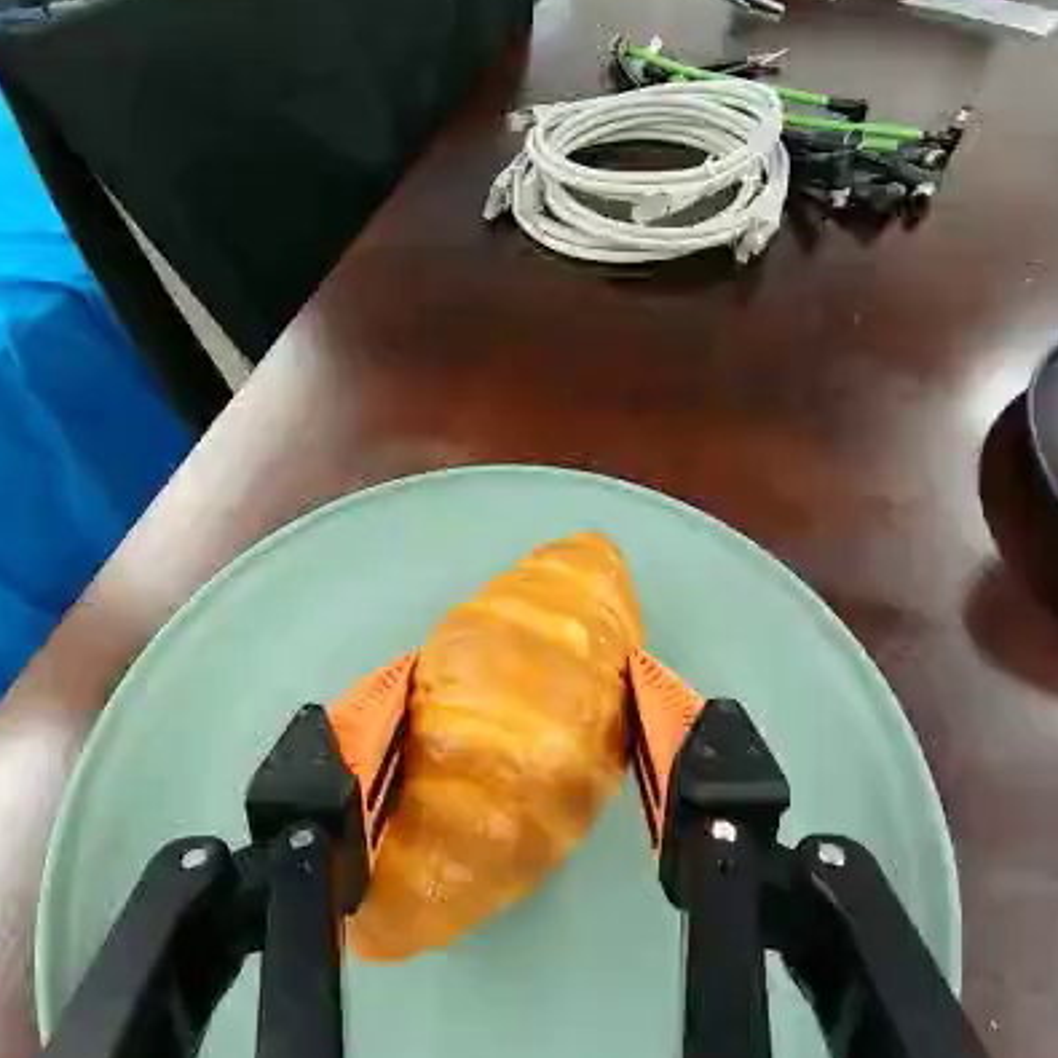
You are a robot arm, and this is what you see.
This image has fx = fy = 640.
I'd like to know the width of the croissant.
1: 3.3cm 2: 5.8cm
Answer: 2: 5.8cm
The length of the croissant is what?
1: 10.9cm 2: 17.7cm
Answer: 1: 10.9cm
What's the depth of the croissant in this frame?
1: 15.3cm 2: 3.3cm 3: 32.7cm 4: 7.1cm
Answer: 1: 15.3cm
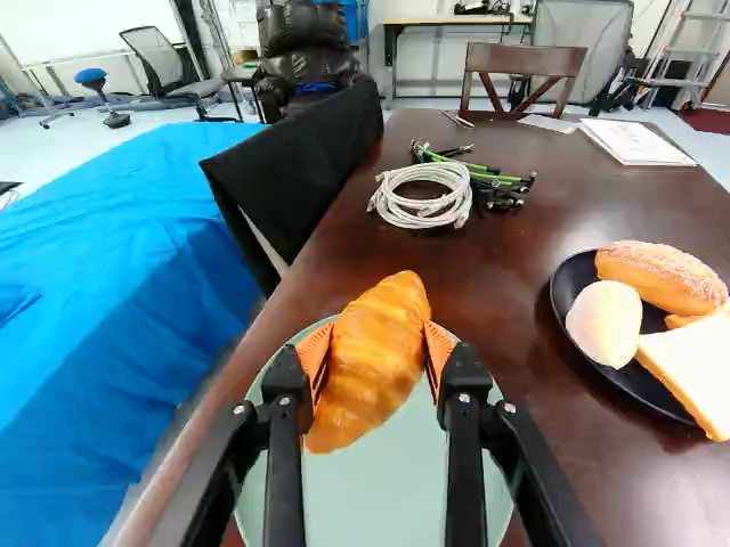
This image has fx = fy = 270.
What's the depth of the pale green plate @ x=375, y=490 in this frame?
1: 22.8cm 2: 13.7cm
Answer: 1: 22.8cm
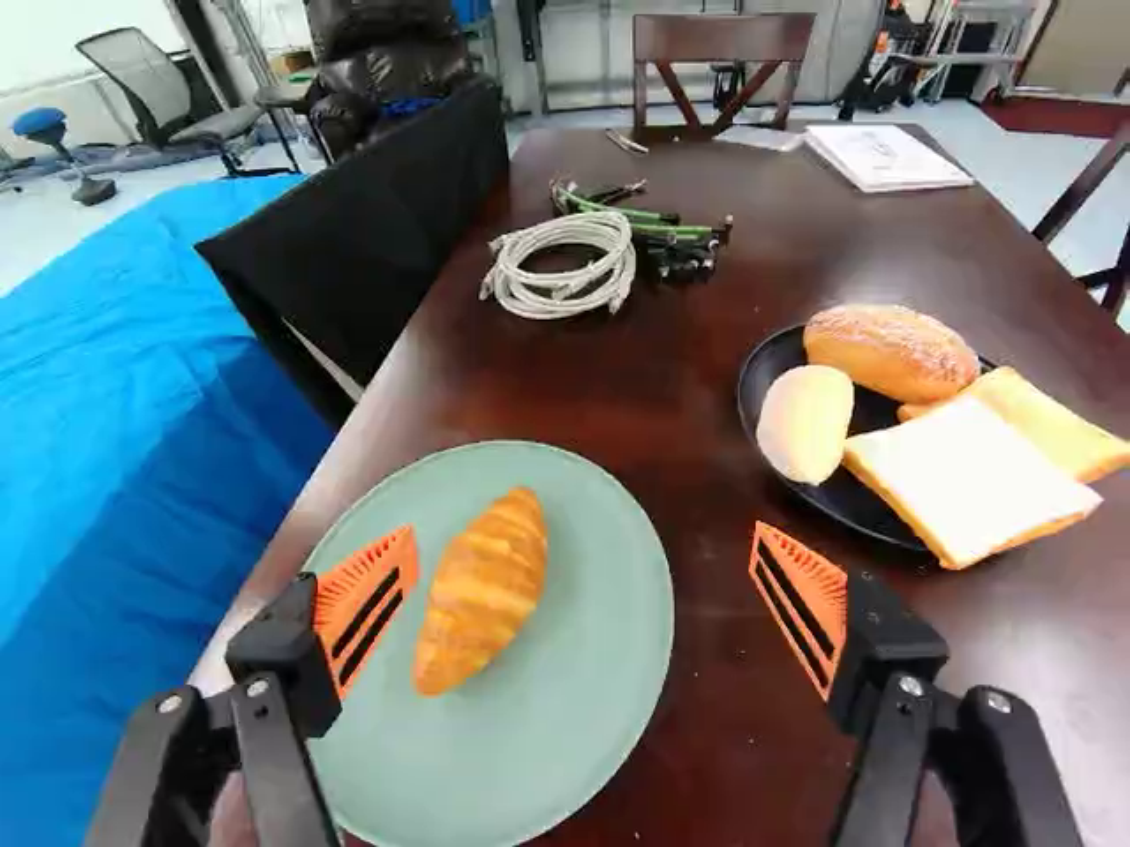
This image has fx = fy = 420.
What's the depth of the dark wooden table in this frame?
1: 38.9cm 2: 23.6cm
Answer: 1: 38.9cm
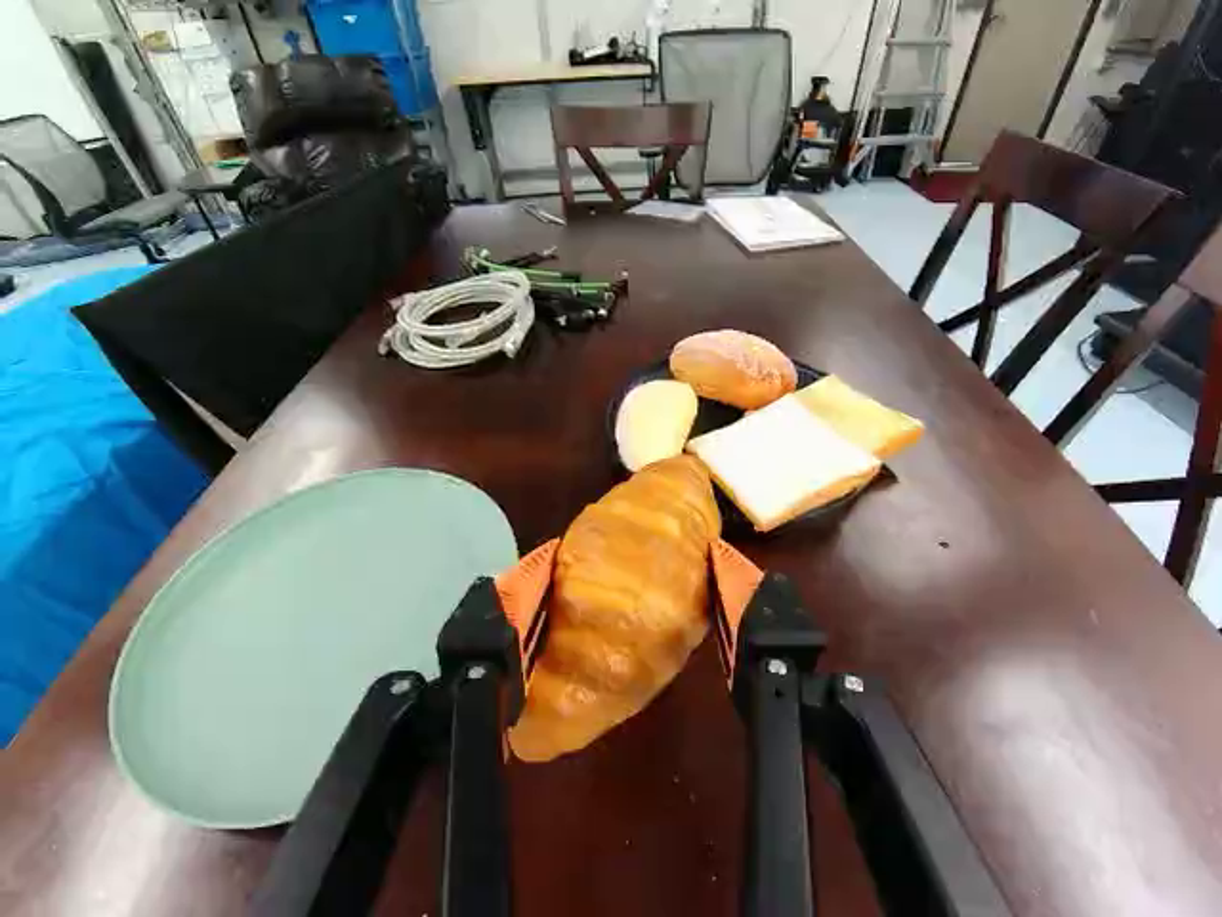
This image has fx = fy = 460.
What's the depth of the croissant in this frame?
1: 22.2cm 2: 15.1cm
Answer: 2: 15.1cm
